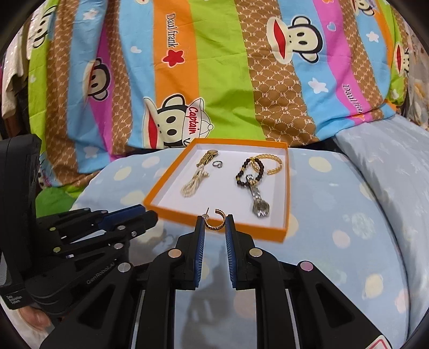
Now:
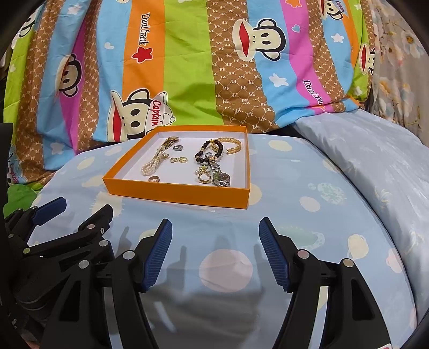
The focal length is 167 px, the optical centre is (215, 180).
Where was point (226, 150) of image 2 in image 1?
[266, 170]
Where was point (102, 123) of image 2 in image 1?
[137, 129]
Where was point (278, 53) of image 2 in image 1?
[316, 54]
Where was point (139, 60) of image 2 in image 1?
[171, 64]
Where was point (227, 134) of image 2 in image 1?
[267, 150]
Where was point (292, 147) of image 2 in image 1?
[331, 166]
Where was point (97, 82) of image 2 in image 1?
[128, 86]
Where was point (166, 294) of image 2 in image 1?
[204, 317]
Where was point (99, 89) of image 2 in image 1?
[131, 94]
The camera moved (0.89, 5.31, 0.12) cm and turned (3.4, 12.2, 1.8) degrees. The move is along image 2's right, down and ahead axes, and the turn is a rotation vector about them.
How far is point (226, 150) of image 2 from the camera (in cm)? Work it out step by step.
Same point in image 1: (266, 170)
Lens distortion: small
With the camera's turn undone = (266, 170) rotated by (-3.4, -12.2, -1.8) degrees = (229, 179)
Disparity in y = 179 − 150 = 29 px
Pixels from centre = 179 − 180 = -1 px
Depth = (focal length × move down − pixels from centre × move ahead) / disparity = (167 × 5.31 − (-1) × 0.12) / 29 = (886.77 − (-0.12)) / 29 = 886.89 / 29 = 30.6 cm
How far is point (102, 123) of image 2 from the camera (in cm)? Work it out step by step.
Same point in image 1: (137, 129)
Lens distortion: too large to triangulate
Depth ≈ 41.1 cm
